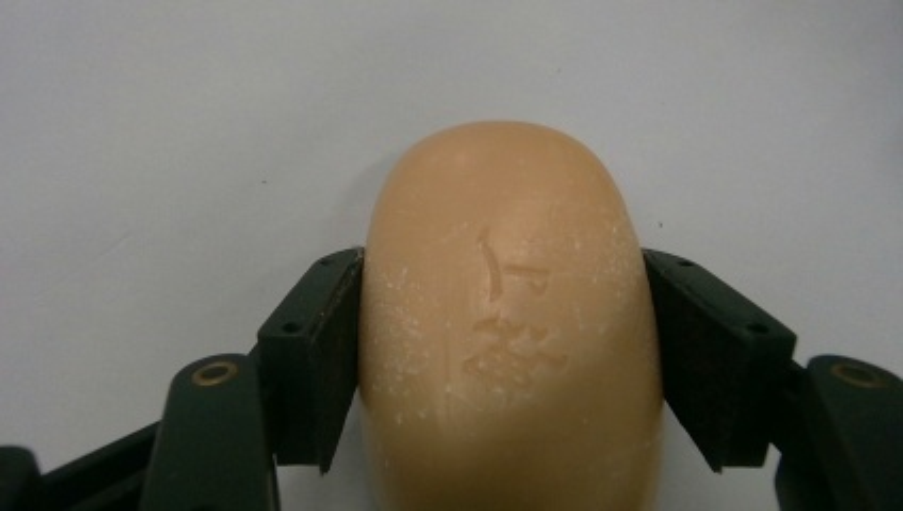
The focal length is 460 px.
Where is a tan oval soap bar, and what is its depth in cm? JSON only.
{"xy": [512, 382], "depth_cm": 6.9}
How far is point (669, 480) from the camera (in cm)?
10.0
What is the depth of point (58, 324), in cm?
11.1
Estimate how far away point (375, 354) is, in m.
0.078
